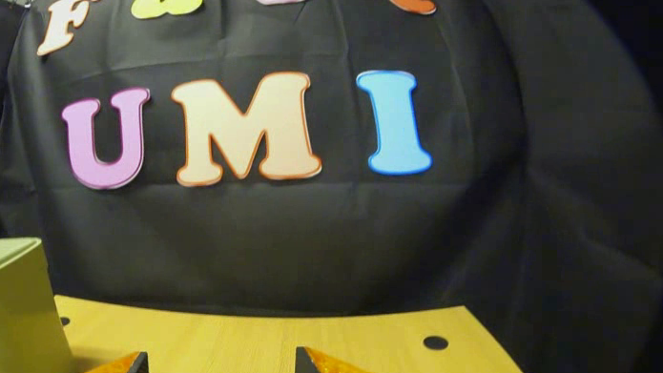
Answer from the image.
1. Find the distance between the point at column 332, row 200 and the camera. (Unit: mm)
719 millimetres
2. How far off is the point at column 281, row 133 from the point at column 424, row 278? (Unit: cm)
53.3 centimetres
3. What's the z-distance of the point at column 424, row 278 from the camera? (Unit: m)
0.769 metres
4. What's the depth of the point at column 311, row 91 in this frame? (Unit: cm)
72.7 centimetres
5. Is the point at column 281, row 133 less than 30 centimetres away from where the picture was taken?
no
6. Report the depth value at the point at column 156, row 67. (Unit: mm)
696 millimetres
